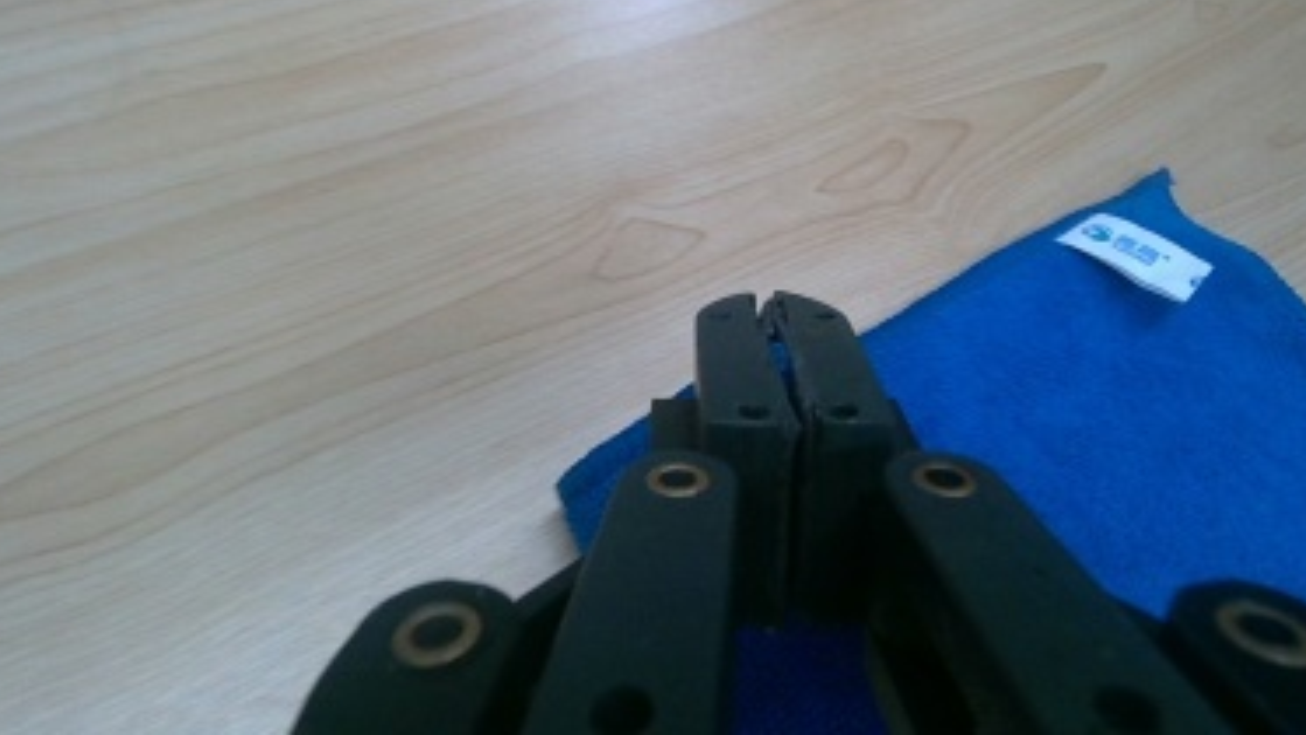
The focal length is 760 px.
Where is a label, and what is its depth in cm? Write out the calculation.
Location: (1139, 257)
Edges: (1075, 224), (1200, 286)
Size in pixels = sqrt((1200 - 1075)^2 + (286 - 224)^2) = 140 px
Actual size: about 3.6 cm
Distance from the camera = focal length * actual size / size in pixels = 760 * 3.6 / 140 = 19.5 cm
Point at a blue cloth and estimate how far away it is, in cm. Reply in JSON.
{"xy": [1132, 421], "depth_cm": 18.9}
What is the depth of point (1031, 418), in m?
0.184
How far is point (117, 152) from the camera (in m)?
0.172
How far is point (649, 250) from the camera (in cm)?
18.8
